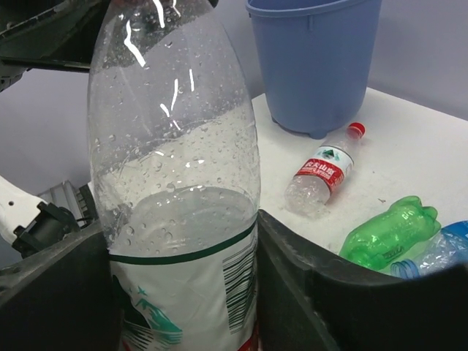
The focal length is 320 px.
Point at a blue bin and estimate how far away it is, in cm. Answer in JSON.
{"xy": [314, 33], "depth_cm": 50.6}
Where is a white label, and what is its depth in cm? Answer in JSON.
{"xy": [186, 294], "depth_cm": 9.4}
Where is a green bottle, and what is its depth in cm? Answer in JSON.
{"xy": [406, 226], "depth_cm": 41.4}
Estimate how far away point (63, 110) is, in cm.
68.1
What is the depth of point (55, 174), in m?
0.75
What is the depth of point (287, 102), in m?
0.64
